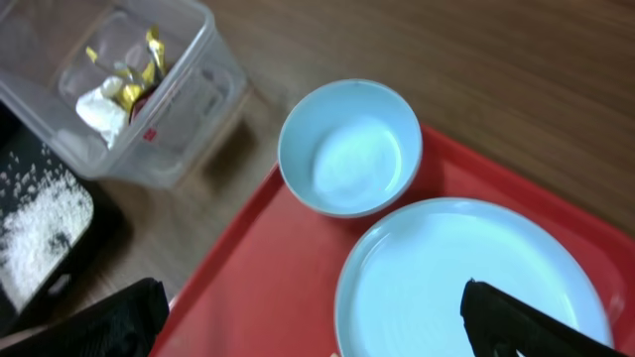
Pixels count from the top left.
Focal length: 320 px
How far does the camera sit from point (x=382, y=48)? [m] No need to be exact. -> 0.34 meters
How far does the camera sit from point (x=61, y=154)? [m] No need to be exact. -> 0.28 meters
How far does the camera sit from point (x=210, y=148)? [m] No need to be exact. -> 0.36 meters
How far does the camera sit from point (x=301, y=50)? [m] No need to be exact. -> 0.36 meters
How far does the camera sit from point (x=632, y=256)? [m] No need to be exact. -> 0.23 meters
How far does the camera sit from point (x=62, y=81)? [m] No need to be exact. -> 0.46 meters
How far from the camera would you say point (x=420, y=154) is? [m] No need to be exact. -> 0.25 meters
